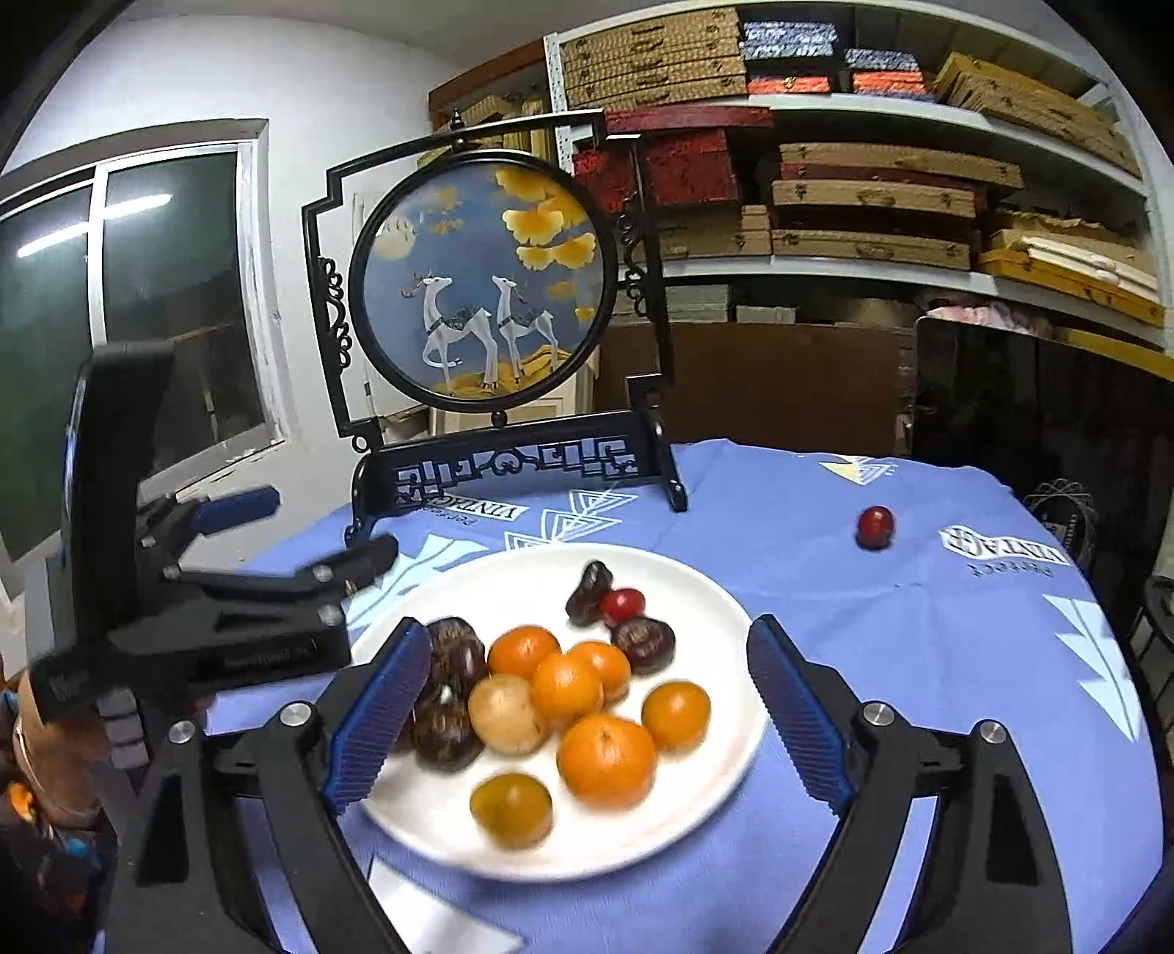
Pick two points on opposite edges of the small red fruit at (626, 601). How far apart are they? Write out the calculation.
Physical size ≈ 3.0 cm
Edge pixels: (602, 614), (642, 594)
Apparent size = sqrt((642 - 602)^2 + (614 - 594)^2) = 45 px
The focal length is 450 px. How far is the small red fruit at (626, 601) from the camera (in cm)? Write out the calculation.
Depth = focal length * physical size / apparent size = 450 * 3.0 / 45 = 30.0 cm
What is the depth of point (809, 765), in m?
0.071
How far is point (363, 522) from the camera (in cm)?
48.9
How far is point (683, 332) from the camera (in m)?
1.122
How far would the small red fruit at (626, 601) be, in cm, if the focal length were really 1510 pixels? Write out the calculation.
Depth = focal length * physical size / apparent size = 1510 * 3.0 / 45 = 100.7 cm
